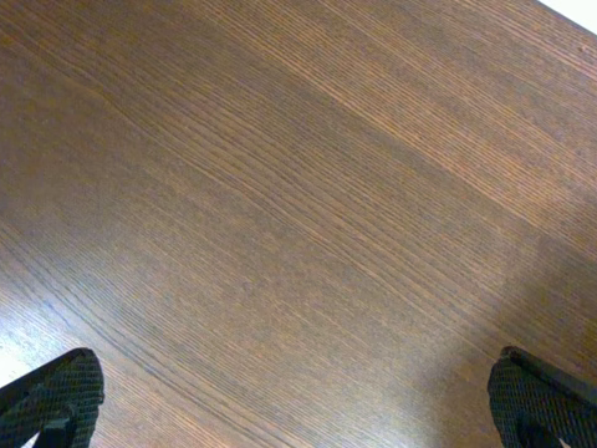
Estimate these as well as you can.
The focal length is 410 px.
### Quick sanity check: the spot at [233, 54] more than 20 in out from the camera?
no

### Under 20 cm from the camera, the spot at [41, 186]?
no

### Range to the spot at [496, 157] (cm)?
Somewhere near 31.8 cm.

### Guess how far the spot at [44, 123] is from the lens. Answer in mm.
The camera is 343 mm from the spot at [44, 123].

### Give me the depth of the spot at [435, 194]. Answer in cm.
The spot at [435, 194] sits about 32.0 cm away.

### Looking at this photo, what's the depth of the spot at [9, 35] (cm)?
That's 34.7 cm.

